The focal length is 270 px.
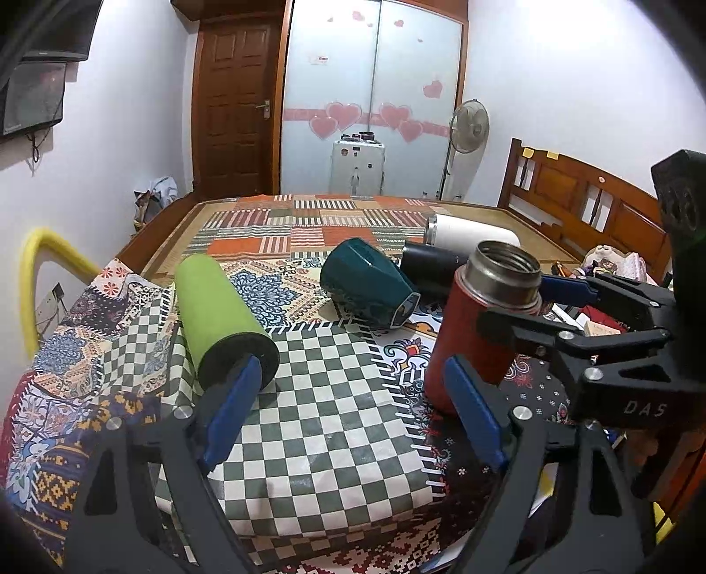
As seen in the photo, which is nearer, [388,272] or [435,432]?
[435,432]

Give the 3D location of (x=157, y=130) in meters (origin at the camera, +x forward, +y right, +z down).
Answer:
(1.508, -1.597, -1.247)

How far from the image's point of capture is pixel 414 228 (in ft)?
3.540

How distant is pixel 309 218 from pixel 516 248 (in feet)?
3.260

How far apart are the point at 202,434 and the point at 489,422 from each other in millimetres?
89

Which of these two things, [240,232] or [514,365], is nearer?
[514,365]

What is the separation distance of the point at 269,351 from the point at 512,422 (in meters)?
0.165

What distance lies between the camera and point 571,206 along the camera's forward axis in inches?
42.87

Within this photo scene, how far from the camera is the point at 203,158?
2.254 meters

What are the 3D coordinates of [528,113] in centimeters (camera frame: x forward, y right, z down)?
(123.5, 115.0, -111.7)

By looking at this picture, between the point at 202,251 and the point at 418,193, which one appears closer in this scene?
the point at 202,251

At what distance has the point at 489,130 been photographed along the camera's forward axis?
65.57 inches

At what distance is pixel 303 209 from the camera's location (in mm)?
1168

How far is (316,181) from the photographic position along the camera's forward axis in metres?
2.131

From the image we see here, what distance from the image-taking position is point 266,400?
7.64 inches

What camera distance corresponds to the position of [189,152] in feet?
7.100

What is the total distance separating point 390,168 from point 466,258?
2.131m

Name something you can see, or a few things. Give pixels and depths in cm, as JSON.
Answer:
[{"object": "cloth-covered desk", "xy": [318, 424], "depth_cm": 17.9}]
